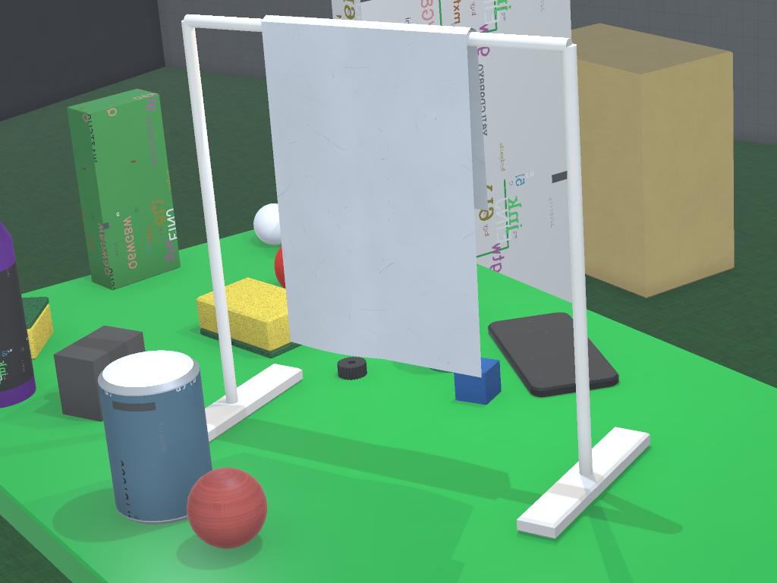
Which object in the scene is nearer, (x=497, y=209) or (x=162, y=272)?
(x=162, y=272)

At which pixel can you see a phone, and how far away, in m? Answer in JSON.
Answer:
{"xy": [548, 354], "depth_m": 1.511}

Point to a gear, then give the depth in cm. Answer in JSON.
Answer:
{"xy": [352, 368], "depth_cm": 150.8}

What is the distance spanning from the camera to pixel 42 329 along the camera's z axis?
163.0cm

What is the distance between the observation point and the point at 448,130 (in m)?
1.243

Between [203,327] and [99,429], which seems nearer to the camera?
[99,429]

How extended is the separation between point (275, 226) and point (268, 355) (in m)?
0.286

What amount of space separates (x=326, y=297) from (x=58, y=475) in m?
0.254

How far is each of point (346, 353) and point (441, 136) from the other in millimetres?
202

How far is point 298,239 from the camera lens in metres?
1.347

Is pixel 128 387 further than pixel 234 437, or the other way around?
pixel 234 437

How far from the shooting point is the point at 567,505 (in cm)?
125.0

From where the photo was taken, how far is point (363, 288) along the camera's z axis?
1327 mm

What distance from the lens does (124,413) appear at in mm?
1262

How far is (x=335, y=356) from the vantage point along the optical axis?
1562mm

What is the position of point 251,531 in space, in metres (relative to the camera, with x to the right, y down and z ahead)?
(-0.095, 0.167, 1.233)

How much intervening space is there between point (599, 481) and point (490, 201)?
1.742 m

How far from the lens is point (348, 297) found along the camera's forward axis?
133.6 centimetres

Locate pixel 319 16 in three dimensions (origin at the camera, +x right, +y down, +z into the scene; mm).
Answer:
(-221, -877, 5648)
